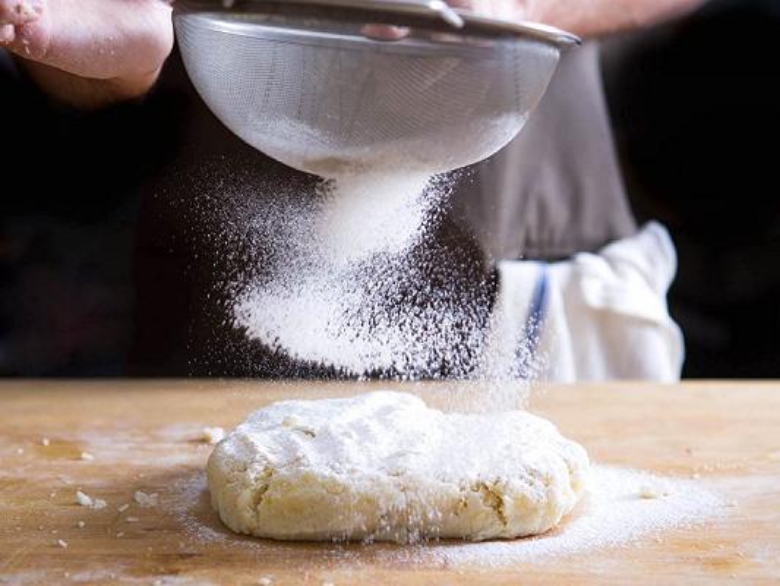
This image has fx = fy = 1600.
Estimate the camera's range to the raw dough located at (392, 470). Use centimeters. It's 82.5 centimeters away.
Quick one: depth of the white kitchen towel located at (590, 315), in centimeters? 115.6 centimeters or so.
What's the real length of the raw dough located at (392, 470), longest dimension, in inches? around 7.7 inches
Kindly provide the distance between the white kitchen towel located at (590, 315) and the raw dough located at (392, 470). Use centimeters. I get 36.9 centimeters.
